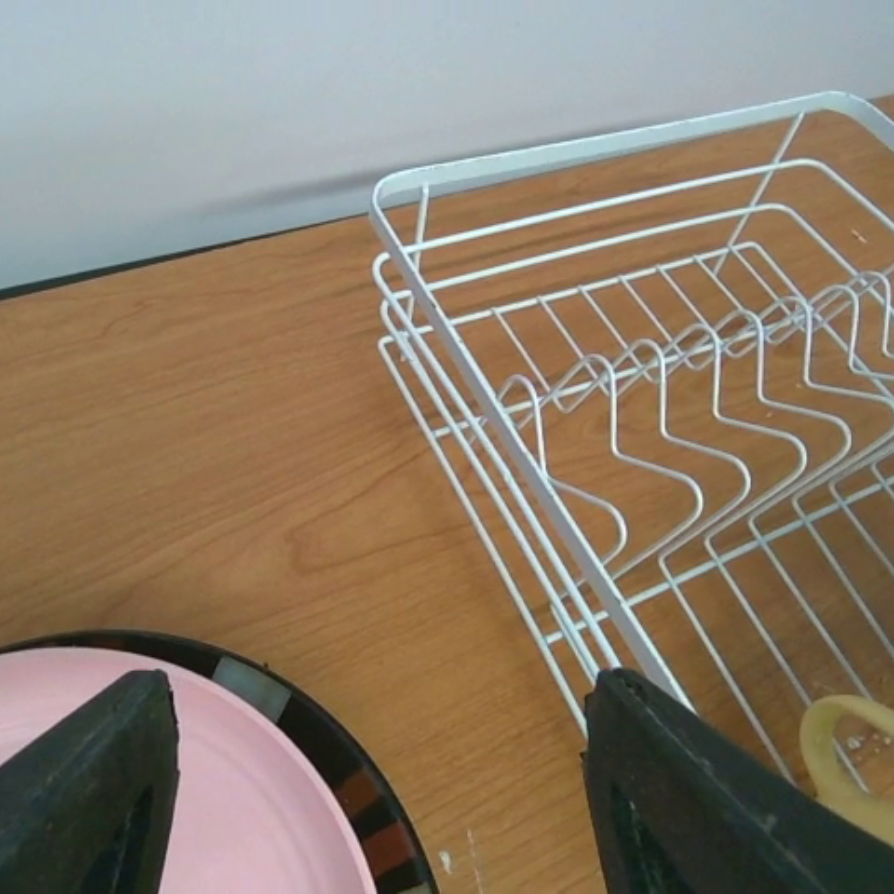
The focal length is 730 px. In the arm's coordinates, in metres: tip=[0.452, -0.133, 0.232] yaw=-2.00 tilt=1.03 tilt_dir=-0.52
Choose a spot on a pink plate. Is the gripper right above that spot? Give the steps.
Pink plate: pixel (259, 824)
Going straight down, the gripper lands at: (303, 846)
Error right in the image ≈ -0.014 m
Error up in the image ≈ 0.007 m
Image right, in the arm's axes = (cos(yaw), sin(yaw)) = (cos(-2.00), sin(-2.00)) = (-0.416, -0.909)
Image up, in the arm's axes = (-sin(yaw), cos(yaw)) = (0.909, -0.416)
Move = error right × image right + error up × image up = -0.014 × (-0.416, -0.909) + 0.007 × (0.909, -0.416) = (0.012, 0.010) m
Goal = tip + move = (0.452, -0.133) + (0.012, 0.010) = (0.464, -0.123) m
Length of the move = √(0.012² + 0.010²) = 0.016 m
Lined up (within 0.02 m)? 0.016 < 0.02, so yes
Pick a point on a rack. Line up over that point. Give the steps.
Rack: pixel (686, 386)
Going straight down, the gripper lands at: (303, 846)
Error right in the image ≈ 0.216 m
Error up in the image ≈ 0.247 m
Image right, in the arm's axes = (cos(yaw), sin(yaw)) = (cos(-2.00), sin(-2.00)) = (-0.416, -0.909)
Image up, in the arm's axes = (-sin(yaw), cos(yaw)) = (0.909, -0.416)
Move = error right × image right + error up × image up = 0.216 × (-0.416, -0.909) + 0.247 × (0.909, -0.416) = (0.135, -0.299) m
Goal = tip + move = (0.452, -0.133) + (0.135, -0.299) = (0.587, -0.432) m
Length of the move = √(0.135² + (-0.299)²) = 0.328 m
Lined up before the move (within 0.02 m)? 0.328 ≥ 0.02, so no
